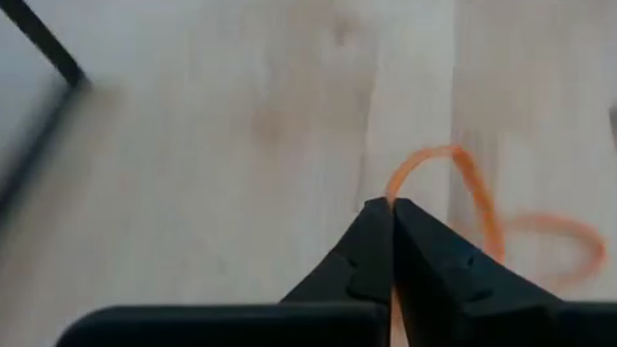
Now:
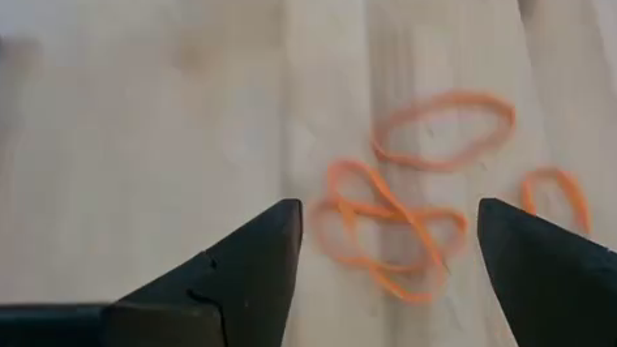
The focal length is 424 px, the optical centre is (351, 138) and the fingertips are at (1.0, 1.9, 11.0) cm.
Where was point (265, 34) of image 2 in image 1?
[346, 118]
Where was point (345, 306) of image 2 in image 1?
out of view
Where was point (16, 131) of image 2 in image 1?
[87, 179]
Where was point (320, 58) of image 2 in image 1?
[399, 150]
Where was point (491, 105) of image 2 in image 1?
[579, 234]
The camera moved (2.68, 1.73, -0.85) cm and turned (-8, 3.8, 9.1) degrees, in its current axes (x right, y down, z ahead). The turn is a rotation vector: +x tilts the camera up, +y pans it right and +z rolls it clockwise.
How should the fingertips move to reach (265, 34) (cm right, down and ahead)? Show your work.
Match in image 1: (346, 118)
Lens distortion: small
Without the rotation = (346, 118) rotated by (8, -3.8, -9.1) degrees = (310, 61)
Shift in x = 310 - 265 = 45 px
Pixels from centre = 310 - 351 = -41 px
Depth = (focal length * move right - pixels from centre * move ahead) / shift = (424 * 2.68 - (-41) * (-0.85)) / 45 = (1136.32 - 34.85) / 45 = 1101.47 / 45 = 24.5 cm
Right of the camera = (x - centre x) * depth / focal length = (265 - 351) * 24.5 / 424 = -5.0 cm
Down from the camera = (y - centre y) * depth / focal length = (34 - 138) * 24.5 / 424 = -6.0 cm
From the fingertips = (right, down, depth) - fingertips = (-5.0, -6.0, 24.5) - (1.0, 1.9, 11.0) = (-6.0, -7.9, 13.5) cm
Would the fingertips close on that exact spot? no
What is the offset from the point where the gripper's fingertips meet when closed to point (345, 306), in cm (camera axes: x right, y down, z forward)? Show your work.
Match in image 1: out of view, so can't triangulate
Depth: about 19.1 cm
Right of the camera = (x - centre x) * depth / focal length = (345 - 351) * 19.1 / 424 = -0.3 cm
Down from the camera = (y - centre y) * depth / focal length = (306 - 138) * 19.1 / 424 = 7.6 cm
From the fingertips = (right, down, depth) - fingertips = (-0.3, 7.6, 19.1) - (1.0, 1.9, 11.0) = (-1.3, 5.7, 8.1) cm
Would the fingertips close on that exact spot? no
